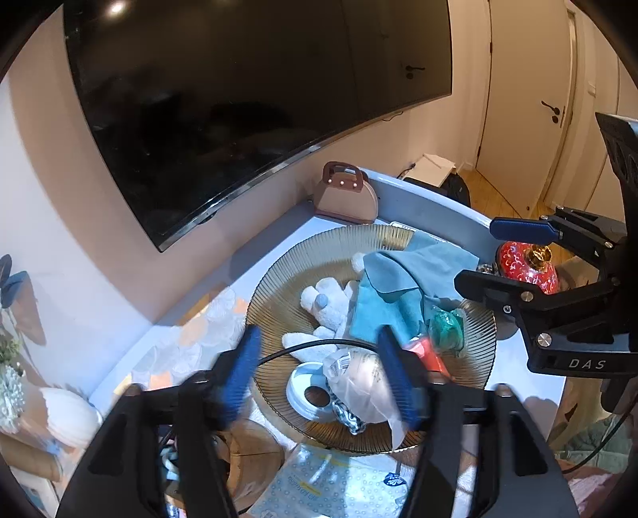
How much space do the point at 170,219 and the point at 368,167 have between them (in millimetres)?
565

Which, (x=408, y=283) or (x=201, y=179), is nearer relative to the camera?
(x=201, y=179)

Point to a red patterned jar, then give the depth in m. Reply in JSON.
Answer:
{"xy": [526, 267], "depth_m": 0.215}

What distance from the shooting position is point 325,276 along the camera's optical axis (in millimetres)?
336

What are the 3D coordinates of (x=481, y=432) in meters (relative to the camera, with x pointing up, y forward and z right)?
(-0.055, 0.053, 0.055)

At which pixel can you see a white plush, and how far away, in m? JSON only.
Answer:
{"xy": [327, 307], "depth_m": 0.278}

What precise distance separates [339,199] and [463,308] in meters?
0.266

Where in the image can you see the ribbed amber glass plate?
(319, 255)

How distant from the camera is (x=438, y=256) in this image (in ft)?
0.886

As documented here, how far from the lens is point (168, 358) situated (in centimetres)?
29.5

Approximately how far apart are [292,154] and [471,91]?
1.935 meters

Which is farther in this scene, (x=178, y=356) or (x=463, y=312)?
(x=178, y=356)

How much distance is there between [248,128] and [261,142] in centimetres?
2.5

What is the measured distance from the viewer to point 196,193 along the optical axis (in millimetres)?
209

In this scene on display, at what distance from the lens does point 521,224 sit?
0.454 ft

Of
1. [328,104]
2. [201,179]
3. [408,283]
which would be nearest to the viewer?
[201,179]

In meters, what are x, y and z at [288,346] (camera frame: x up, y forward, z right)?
(-0.091, 0.267, -0.031)

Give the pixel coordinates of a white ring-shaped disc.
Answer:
[310,392]

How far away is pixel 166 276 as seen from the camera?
330 mm

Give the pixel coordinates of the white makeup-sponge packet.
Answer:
(358, 383)

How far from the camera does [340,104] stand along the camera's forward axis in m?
0.291

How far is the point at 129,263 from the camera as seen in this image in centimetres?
27.0
